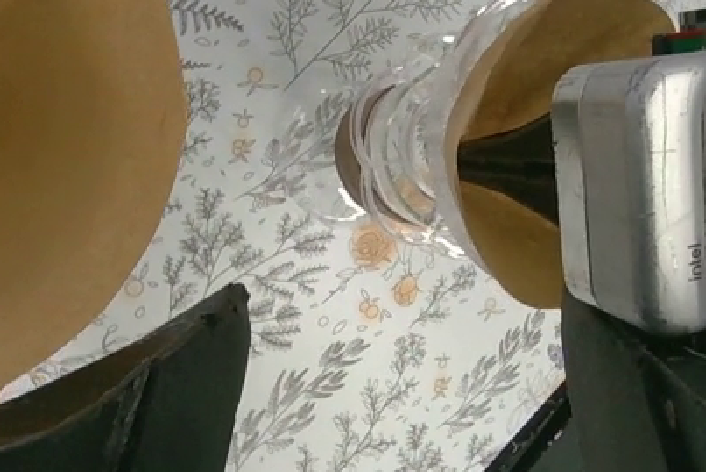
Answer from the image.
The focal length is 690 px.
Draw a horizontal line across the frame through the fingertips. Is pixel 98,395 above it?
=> no
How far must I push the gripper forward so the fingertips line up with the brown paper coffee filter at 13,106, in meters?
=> 0.049 m
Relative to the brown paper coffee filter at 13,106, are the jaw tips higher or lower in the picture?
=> lower
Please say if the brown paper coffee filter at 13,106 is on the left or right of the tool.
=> left
